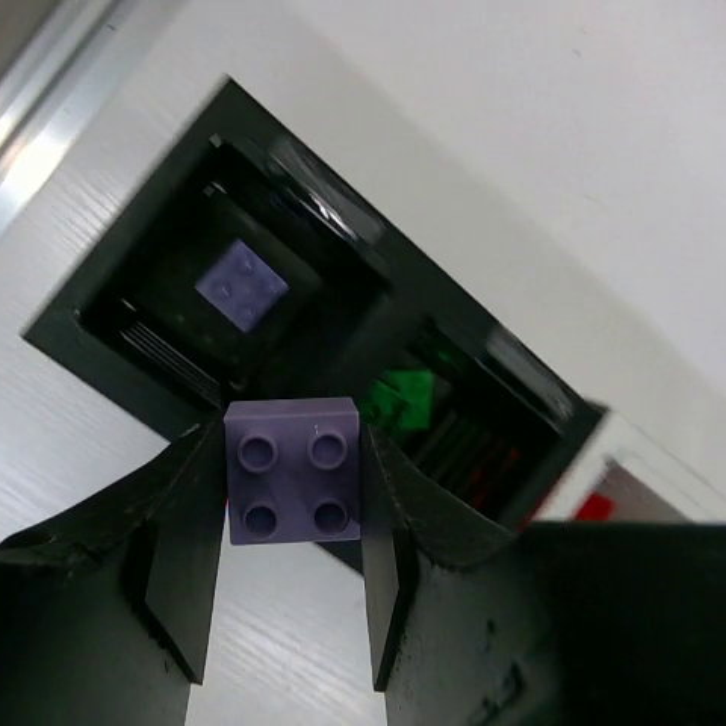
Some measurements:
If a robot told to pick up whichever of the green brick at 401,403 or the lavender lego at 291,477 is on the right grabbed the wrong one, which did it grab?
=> the lavender lego
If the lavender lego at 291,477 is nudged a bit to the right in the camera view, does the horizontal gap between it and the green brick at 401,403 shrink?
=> yes
